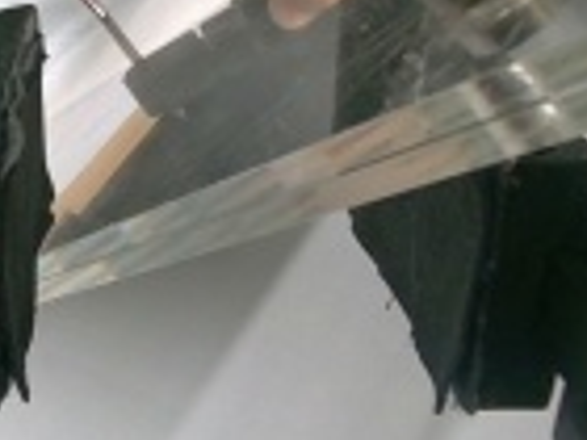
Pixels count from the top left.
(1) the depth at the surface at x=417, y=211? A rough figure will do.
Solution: Roughly 10cm from the viewpoint.
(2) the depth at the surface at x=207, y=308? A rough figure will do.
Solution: Roughly 28cm from the viewpoint.
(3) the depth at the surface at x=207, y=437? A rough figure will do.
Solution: Roughly 24cm from the viewpoint.
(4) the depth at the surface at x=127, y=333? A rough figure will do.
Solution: Roughly 27cm from the viewpoint.
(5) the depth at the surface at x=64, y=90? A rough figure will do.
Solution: Roughly 38cm from the viewpoint.
